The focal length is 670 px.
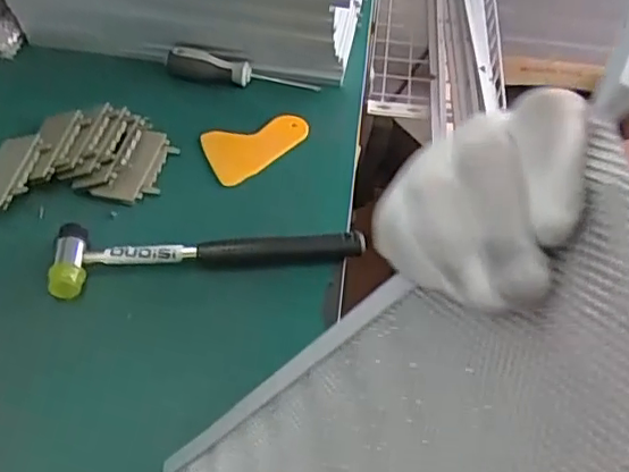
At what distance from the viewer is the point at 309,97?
67.6cm

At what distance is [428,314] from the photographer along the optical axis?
0.883 feet

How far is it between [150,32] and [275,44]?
0.428 feet

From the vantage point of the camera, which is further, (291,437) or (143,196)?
(143,196)

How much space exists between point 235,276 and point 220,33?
0.863 feet

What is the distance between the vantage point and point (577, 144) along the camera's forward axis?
21.7 cm

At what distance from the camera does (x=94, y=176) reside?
57.8 cm

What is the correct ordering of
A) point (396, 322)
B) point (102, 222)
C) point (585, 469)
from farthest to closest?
point (102, 222) → point (396, 322) → point (585, 469)

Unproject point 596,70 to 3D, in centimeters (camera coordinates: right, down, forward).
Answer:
(55.3, -32.4, 131.9)

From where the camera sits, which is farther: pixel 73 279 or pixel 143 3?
pixel 143 3

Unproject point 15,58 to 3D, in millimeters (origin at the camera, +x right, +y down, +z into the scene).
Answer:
(-310, -184, 698)

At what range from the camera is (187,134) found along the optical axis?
630mm

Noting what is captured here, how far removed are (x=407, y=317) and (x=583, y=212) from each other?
0.09 meters

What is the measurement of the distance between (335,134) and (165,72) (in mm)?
185

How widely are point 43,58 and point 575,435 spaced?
0.65 meters

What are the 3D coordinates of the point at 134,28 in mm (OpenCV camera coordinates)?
(-181, -208, 677)

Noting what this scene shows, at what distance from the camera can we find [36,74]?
699 millimetres

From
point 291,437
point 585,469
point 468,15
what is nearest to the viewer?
point 585,469

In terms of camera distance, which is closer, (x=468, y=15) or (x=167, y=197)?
(x=167, y=197)

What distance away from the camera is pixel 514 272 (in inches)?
8.42

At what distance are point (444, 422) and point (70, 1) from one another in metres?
0.58

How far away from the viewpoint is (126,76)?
0.70 metres

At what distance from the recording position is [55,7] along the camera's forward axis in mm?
670
